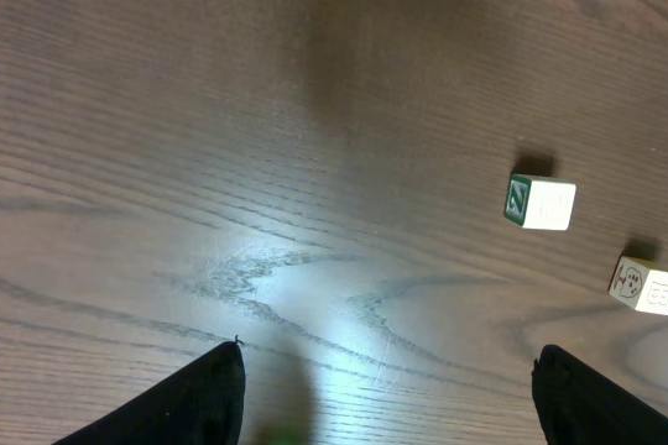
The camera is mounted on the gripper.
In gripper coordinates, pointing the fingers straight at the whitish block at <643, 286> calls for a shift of 6.7 inches right and 3.3 inches down.
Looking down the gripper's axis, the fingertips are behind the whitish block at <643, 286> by 6.0 inches.
